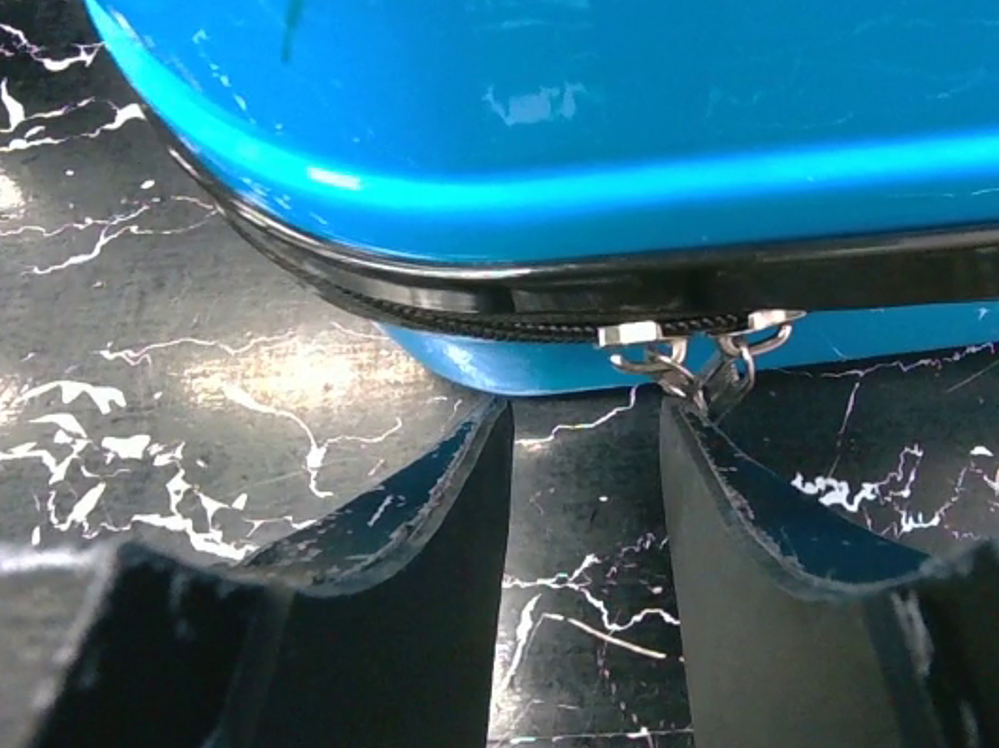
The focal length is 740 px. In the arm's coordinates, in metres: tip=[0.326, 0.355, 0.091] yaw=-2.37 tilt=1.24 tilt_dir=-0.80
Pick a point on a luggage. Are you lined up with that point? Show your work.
Luggage: pixel (732, 32)
Spot straight below the gripper: (581, 418)
Offset right in the picture ≈ 0.017 m
Offset up in the picture ≈ 0.017 m
Picture right, in the arm's axes = (cos(yaw), sin(yaw)) = (cos(-2.37), sin(-2.37)) = (-0.717, -0.697)
Picture up, in the arm's axes = (-sin(yaw), cos(yaw)) = (0.697, -0.717)
Move = offset right × picture right + offset up × picture up = 0.017 × (-0.717, -0.697) + 0.017 × (0.697, -0.717) = (0.000, -0.024) m
Goal = tip + move = (0.326, 0.355) + (0.000, -0.024) = (0.326, 0.331) m
Distance to move = √(0.000² + (-0.024)²) = 0.024 m
Lined up (within 0.02 m)? 0.024 ≥ 0.02, so no
